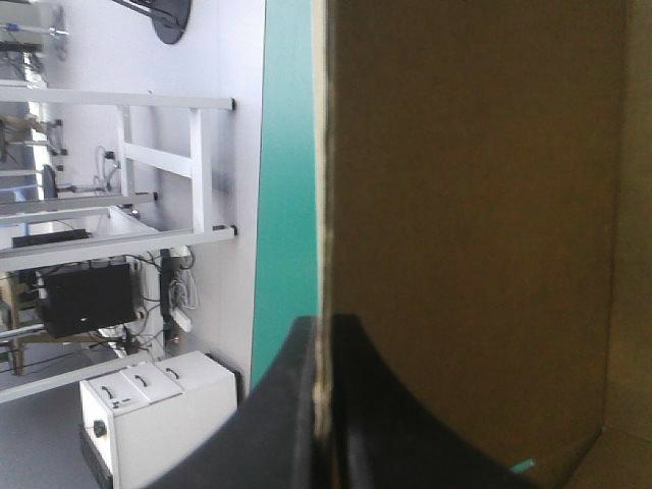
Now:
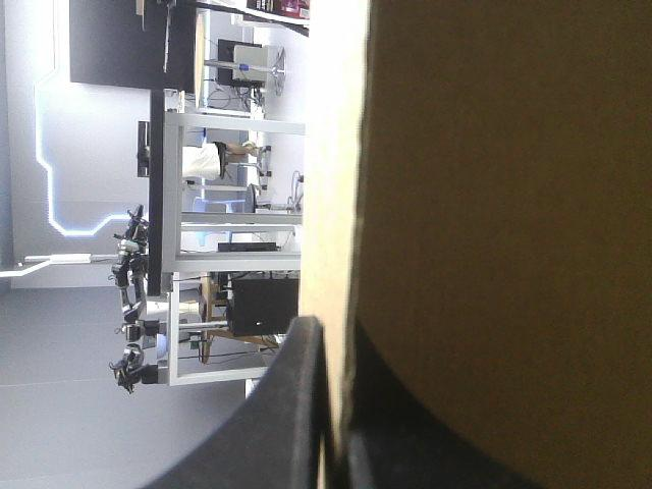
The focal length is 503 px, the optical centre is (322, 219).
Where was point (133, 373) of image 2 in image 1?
out of view
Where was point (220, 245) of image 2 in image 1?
[15, 239]
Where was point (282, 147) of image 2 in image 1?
[78, 120]
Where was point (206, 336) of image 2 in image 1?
[16, 345]
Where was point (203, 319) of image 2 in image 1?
[9, 327]
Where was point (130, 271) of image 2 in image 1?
out of view
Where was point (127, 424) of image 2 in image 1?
out of view
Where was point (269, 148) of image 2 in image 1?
[60, 122]
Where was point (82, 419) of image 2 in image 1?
out of view
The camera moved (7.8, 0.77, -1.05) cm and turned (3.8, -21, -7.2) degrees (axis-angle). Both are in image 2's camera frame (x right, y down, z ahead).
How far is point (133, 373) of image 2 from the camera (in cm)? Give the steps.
In image 1: out of view, so can't triangulate
Depth ≈ 222.1 cm
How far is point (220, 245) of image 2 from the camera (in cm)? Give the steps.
In image 1: (15, 239)
Lens distortion: small
Without the rotation = (15, 239) rotated by (-3.8, 21, 7.2) degrees = (227, 245)
Parallax in x = 227 − 220 = 7 px, too small to triangulate
Depth ≈ 404.2 cm
